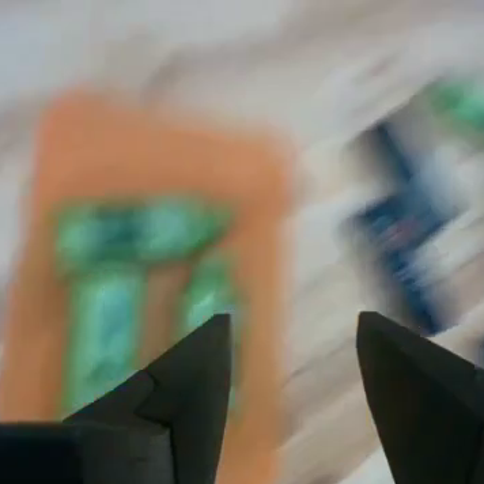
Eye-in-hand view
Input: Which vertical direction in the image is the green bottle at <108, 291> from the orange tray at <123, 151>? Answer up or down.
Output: down
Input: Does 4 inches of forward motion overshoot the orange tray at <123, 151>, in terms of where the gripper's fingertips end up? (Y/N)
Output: N
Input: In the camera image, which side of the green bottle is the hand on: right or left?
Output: right
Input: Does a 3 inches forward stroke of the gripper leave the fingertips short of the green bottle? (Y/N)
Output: Y
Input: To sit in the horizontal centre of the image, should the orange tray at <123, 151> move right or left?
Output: right
